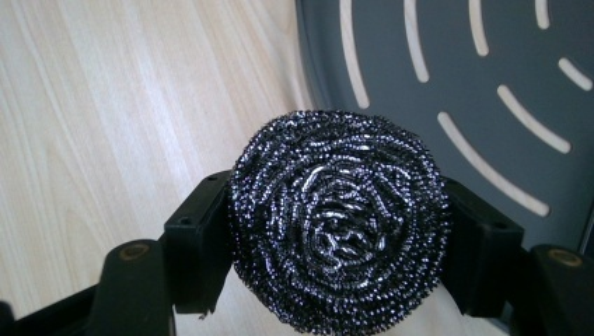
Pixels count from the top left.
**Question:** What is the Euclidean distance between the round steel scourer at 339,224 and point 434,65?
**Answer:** 156 mm

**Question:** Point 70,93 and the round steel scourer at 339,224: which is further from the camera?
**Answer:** Point 70,93

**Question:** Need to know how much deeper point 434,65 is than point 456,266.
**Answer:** 110 mm

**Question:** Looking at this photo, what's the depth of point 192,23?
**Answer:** 194 mm

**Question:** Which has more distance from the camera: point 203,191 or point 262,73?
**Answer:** Point 262,73

